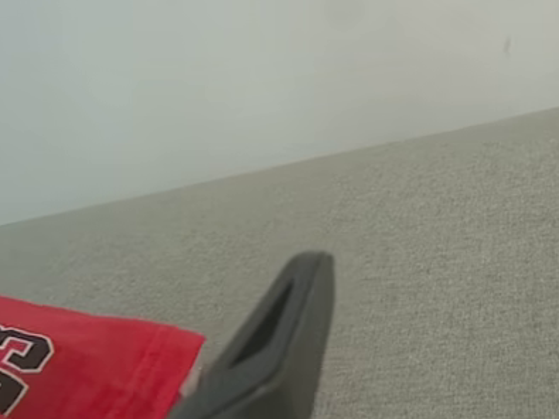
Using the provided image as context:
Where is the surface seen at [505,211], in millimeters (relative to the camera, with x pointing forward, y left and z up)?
(309, -102, -1)

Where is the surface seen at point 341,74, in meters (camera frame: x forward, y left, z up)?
(0.603, -0.053, 0.115)

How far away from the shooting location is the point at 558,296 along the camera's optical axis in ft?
0.80

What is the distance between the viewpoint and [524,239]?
0.932ft

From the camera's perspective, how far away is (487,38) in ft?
1.77

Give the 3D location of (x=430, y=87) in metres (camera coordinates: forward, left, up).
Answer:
(0.579, -0.125, 0.104)

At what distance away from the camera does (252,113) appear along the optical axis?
0.65 m

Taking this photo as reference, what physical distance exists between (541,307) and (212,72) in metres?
0.46

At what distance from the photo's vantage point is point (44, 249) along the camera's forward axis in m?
0.51

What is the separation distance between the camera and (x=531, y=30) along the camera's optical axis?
0.52 metres

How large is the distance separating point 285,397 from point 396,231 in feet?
0.82

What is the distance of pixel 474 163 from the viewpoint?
0.37m

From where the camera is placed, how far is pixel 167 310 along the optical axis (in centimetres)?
35.5

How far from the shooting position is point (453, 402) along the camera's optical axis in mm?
229
